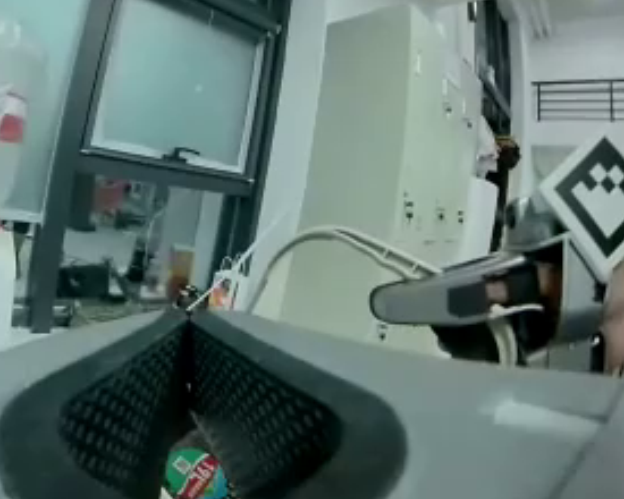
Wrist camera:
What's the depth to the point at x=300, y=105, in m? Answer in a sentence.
The distance from the camera to the point at x=300, y=105 is 1.51 m.
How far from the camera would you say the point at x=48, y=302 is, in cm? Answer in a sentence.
The point at x=48, y=302 sits 102 cm from the camera.
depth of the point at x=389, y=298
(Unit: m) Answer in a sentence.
The range from the camera to the point at x=389, y=298 is 0.24 m.
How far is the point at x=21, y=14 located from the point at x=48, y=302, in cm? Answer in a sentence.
The segment joining the point at x=21, y=14 and the point at x=48, y=302 has a length of 108 cm.
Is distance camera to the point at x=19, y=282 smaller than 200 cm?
yep
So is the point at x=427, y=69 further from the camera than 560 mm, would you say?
yep
